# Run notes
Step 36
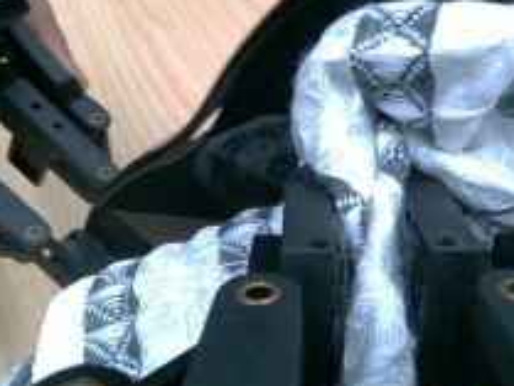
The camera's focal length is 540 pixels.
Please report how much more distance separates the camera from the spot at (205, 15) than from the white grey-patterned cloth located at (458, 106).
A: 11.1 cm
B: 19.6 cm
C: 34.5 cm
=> C
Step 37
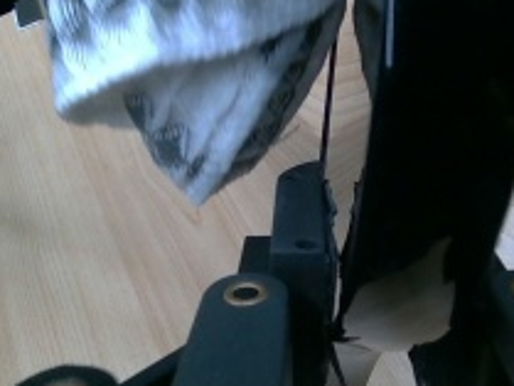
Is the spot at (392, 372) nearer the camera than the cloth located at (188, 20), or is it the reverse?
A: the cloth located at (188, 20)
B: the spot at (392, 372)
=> A
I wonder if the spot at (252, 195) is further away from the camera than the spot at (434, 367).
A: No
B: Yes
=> B
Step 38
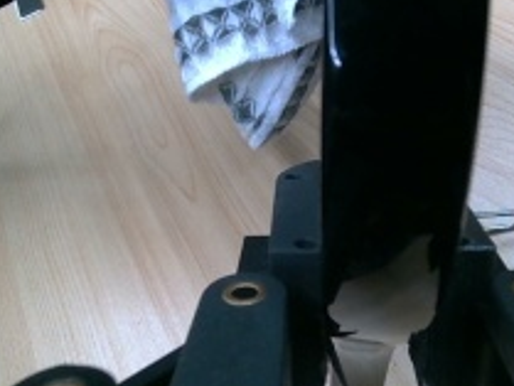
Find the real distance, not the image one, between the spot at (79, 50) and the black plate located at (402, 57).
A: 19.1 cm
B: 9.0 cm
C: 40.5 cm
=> C
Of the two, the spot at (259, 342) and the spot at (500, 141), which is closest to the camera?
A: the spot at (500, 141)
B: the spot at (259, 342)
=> B
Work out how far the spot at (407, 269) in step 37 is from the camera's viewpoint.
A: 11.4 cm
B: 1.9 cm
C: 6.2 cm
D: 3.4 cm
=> C
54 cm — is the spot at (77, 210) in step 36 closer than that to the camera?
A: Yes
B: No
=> A
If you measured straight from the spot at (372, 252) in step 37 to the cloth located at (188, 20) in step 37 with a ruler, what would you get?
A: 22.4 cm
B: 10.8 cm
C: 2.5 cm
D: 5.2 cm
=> D
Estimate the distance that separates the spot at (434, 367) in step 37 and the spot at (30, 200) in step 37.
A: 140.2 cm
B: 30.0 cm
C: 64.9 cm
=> B
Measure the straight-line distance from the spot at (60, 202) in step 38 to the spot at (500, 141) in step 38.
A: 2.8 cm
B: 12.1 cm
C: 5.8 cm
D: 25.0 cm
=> D
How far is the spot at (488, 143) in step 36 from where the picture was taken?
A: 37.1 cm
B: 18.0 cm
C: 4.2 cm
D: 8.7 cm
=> D
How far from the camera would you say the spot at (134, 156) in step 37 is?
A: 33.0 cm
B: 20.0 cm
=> A
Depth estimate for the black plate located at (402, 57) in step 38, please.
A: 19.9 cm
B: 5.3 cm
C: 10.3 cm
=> B
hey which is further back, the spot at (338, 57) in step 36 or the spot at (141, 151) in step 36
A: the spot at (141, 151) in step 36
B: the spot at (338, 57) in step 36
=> A
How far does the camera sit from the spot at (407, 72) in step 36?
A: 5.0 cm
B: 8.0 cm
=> B
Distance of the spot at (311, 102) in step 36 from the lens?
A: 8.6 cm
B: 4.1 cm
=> A
